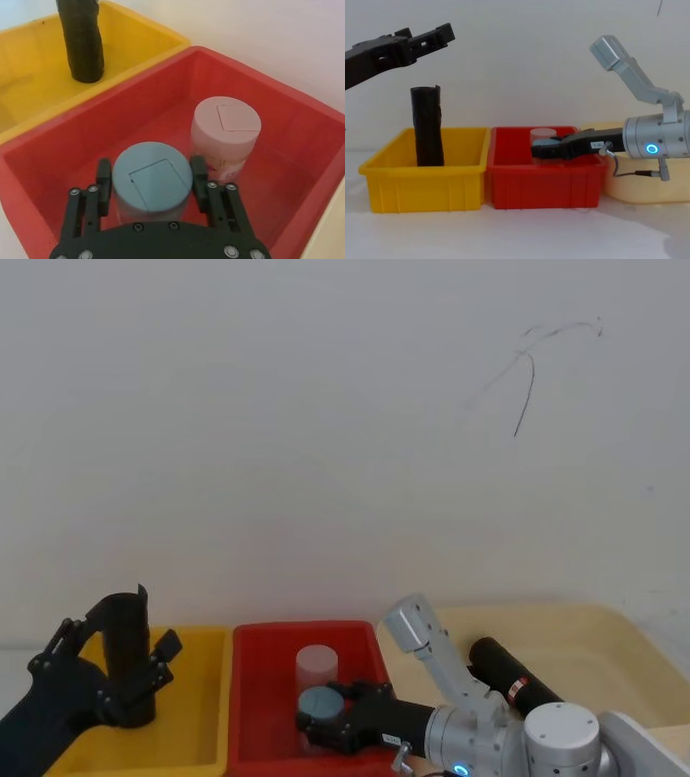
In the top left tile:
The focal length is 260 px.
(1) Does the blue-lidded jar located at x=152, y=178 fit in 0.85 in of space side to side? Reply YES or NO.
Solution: NO
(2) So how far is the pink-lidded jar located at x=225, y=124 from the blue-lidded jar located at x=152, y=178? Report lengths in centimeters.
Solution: About 7.0 cm, straight-line.
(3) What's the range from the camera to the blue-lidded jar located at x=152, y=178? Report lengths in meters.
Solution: 0.161 m.
